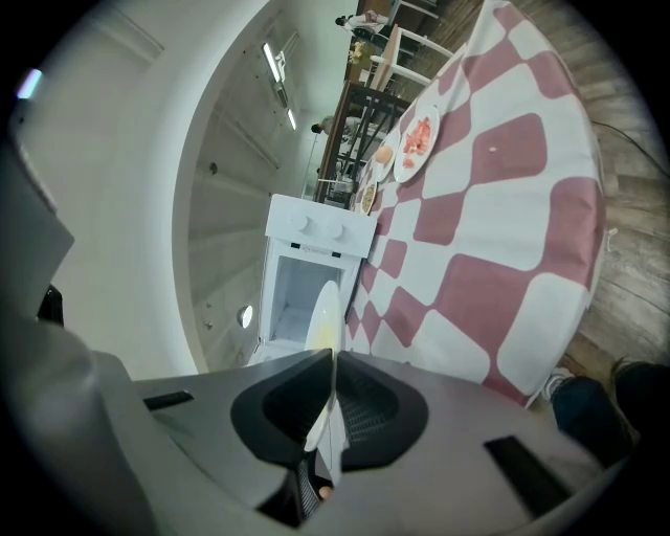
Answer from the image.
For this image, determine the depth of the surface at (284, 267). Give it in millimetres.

469mm

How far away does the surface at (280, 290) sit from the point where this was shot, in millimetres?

487mm

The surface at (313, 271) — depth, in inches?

25.6in

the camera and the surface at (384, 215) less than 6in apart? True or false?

false

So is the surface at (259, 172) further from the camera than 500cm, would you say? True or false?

false

